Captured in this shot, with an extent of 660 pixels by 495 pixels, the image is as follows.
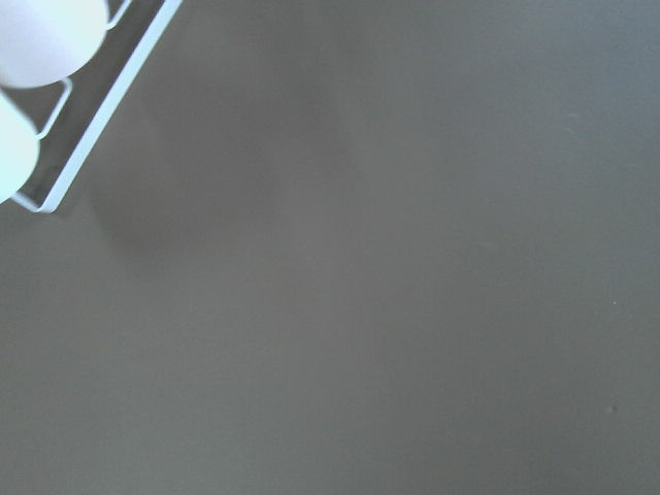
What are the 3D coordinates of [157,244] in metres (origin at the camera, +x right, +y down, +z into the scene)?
(-0.111, -0.003, 0.308)

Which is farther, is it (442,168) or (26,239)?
(26,239)

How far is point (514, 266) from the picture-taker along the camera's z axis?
0.286 metres

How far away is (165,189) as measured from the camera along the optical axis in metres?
0.308

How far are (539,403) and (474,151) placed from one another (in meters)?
0.156

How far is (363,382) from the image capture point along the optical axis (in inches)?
11.57

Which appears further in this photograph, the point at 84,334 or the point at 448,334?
the point at 84,334

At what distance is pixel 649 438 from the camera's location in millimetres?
281

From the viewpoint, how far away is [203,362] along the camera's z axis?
11.90 inches

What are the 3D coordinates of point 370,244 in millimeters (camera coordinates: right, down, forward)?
(25, -3, 293)

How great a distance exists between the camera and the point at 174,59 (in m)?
0.307

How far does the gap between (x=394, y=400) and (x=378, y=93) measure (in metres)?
0.188

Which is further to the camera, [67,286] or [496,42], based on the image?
[67,286]

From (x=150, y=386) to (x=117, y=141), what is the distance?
159 millimetres

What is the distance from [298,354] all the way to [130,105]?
0.632ft

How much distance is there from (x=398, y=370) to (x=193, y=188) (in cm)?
17.2

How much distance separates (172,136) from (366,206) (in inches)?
5.22

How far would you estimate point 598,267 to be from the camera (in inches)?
11.11

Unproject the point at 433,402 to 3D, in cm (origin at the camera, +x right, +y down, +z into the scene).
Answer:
(6.2, 9.2, 29.1)

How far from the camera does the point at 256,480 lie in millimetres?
300

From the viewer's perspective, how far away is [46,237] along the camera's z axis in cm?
31.2
